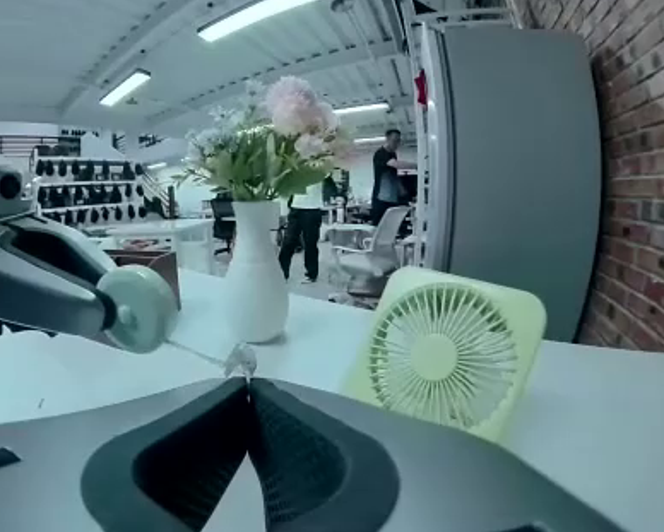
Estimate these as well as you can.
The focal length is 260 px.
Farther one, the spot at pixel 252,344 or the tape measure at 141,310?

the spot at pixel 252,344

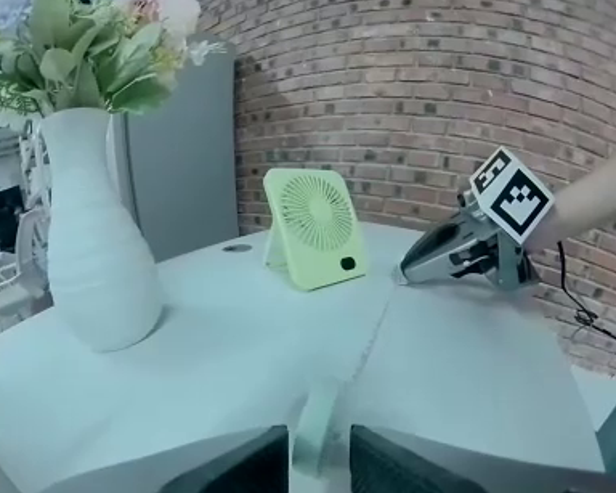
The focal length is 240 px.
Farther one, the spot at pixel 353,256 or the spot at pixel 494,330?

the spot at pixel 353,256

